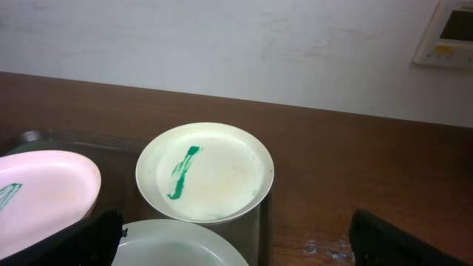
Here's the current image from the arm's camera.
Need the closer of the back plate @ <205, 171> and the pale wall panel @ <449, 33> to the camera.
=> It's the back plate.
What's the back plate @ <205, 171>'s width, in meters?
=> Maybe 0.19 m.
